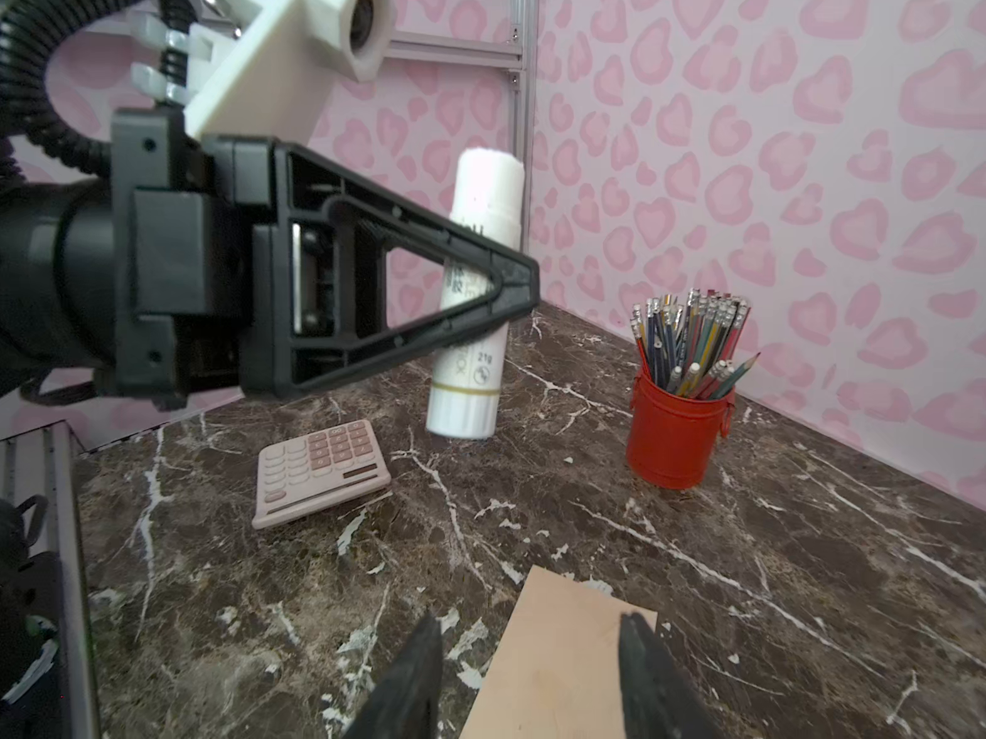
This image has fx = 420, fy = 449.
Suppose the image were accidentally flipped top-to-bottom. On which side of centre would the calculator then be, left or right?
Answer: Left
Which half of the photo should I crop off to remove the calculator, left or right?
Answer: Left
